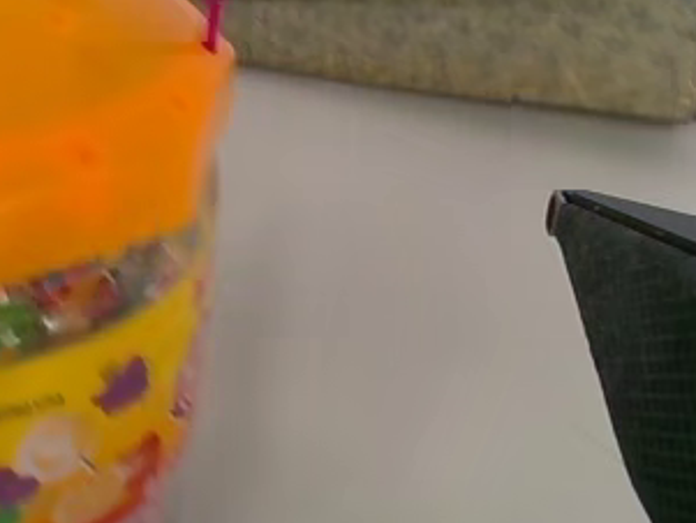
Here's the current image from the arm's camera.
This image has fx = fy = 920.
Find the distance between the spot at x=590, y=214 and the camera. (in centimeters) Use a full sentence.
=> Looking through the camera, the spot at x=590, y=214 is about 10.0cm away.
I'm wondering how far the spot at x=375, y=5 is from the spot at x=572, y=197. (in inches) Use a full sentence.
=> Measured point to point, the spot at x=572, y=197 and the spot at x=375, y=5 are 20.4in apart.
